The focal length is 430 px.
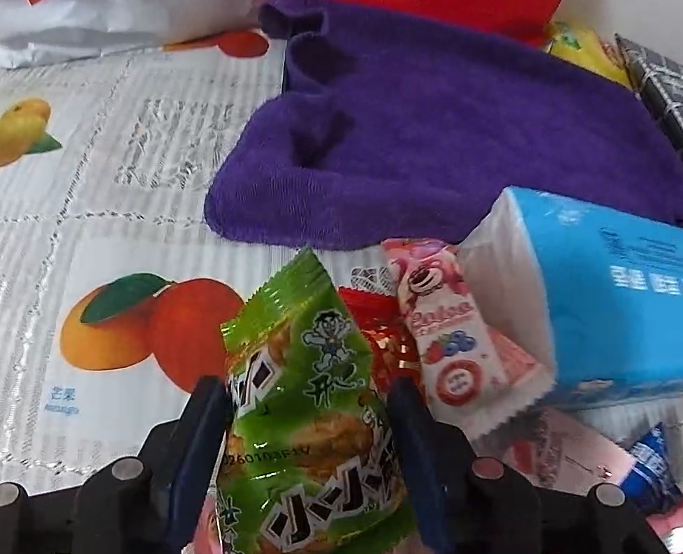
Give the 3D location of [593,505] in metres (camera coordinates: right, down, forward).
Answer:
(0.051, 0.045, 0.066)

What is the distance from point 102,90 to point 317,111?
15.6 cm

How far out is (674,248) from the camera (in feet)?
0.55

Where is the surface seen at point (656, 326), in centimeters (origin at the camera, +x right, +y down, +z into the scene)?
(13.1, 2.0, 14.2)

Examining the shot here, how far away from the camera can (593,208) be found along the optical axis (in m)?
0.17

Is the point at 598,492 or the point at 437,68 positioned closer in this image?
the point at 598,492

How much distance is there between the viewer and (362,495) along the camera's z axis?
0.10 meters

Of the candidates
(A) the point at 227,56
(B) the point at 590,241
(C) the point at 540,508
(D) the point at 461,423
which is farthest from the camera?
(A) the point at 227,56

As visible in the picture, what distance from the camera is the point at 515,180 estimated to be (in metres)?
0.25

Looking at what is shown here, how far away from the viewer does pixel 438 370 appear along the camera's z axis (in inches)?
4.90

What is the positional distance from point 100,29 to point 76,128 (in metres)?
0.10

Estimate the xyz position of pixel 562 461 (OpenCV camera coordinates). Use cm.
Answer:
(9.2, 7.5, 14.8)

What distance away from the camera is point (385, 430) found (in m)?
0.10

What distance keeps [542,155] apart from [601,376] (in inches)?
7.77

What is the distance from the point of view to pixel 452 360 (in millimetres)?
124

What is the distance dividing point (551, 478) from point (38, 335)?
0.22 m

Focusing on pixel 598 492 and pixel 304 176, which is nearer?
pixel 598 492

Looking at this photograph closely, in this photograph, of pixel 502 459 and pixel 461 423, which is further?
pixel 502 459

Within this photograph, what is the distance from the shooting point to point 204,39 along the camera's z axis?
28.5cm

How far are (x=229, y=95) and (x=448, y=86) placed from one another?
0.533 feet

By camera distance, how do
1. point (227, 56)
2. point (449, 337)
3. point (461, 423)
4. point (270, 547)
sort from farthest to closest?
point (227, 56)
point (449, 337)
point (461, 423)
point (270, 547)

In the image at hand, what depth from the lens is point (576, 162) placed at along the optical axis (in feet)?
0.93

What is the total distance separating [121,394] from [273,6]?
0.854 feet
